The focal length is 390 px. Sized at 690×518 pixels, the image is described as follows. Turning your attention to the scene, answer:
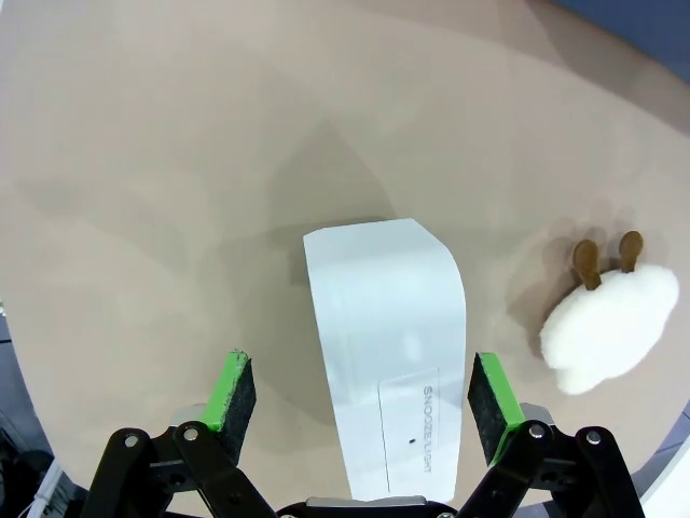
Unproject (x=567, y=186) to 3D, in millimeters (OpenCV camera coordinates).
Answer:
(117, -42, 180)

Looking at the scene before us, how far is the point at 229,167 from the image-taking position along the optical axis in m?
0.162

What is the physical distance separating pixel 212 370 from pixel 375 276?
12.4 cm

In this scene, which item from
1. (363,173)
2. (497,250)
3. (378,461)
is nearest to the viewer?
(378,461)

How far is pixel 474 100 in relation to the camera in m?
0.161

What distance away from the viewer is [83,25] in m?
0.127

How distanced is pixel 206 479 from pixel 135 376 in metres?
0.148

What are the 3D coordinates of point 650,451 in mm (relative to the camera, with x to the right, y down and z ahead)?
(338, 205, 301)

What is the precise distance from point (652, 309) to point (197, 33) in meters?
0.273

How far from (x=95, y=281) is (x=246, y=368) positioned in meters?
0.108

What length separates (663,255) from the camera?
20.5 centimetres

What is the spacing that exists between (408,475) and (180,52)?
0.661ft

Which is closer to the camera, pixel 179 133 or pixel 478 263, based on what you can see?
pixel 179 133

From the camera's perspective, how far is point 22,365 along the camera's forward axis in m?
0.186

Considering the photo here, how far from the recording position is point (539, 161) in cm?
17.4

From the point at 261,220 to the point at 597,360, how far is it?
0.641ft

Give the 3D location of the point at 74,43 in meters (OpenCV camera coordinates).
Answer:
(-0.127, -0.105, 0.130)

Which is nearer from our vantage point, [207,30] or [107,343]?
[207,30]

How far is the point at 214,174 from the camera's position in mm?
162

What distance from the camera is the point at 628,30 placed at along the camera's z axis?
13.2 centimetres

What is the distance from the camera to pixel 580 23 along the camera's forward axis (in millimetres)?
149

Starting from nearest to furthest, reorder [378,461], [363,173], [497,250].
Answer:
1. [378,461]
2. [363,173]
3. [497,250]
